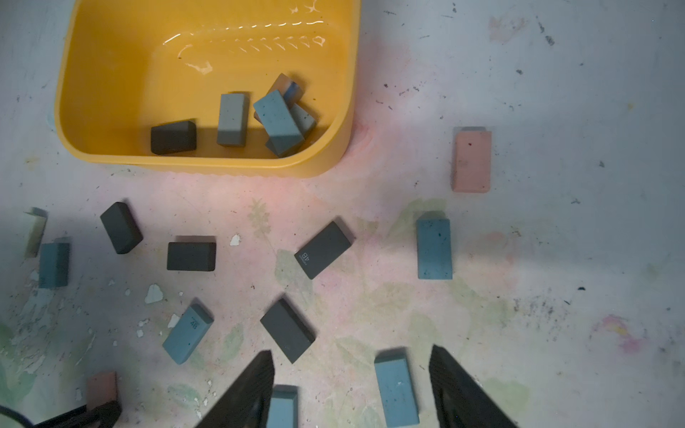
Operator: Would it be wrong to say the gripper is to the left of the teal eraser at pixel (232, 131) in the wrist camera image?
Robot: yes
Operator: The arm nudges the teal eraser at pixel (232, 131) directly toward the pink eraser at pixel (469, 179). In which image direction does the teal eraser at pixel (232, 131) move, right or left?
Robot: right
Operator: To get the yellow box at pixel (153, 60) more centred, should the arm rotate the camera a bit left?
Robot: yes
